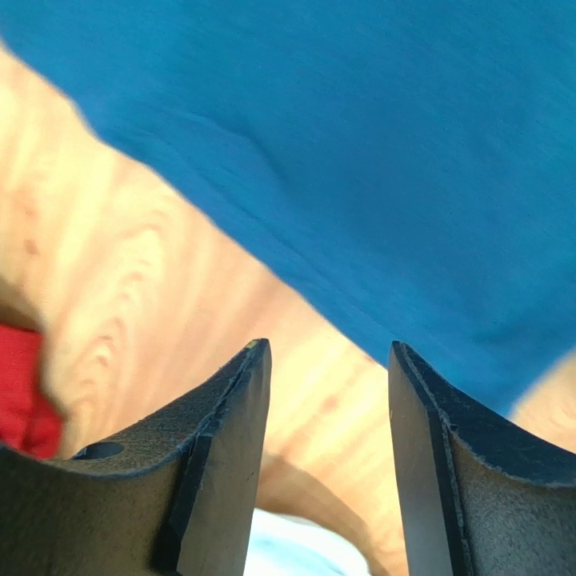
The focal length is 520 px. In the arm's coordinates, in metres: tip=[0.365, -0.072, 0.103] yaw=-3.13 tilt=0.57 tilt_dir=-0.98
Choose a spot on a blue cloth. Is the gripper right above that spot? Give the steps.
Blue cloth: pixel (472, 158)
Spot straight below the gripper: (400, 257)
Offset right in the picture ≈ 0.026 m
Offset up in the picture ≈ 0.045 m
Picture right, in the arm's axes = (cos(yaw), sin(yaw)) = (cos(-3.13), sin(-3.13)) = (-1.000, -0.012)
Picture up, in the arm's axes = (-sin(yaw), cos(yaw)) = (0.012, -1.000)
Move = offset right × picture right + offset up × picture up = 0.026 × (-1.000, -0.012) + 0.045 × (0.012, -1.000) = (-0.025, -0.045) m
New position = tip + move = (0.365, -0.072) + (-0.025, -0.045) = (0.340, -0.117) m
Length of the move = √((-0.025)² + (-0.045)²) = 0.051 m
Lined up (within 0.02 m)? 0.051 ≥ 0.02, so no
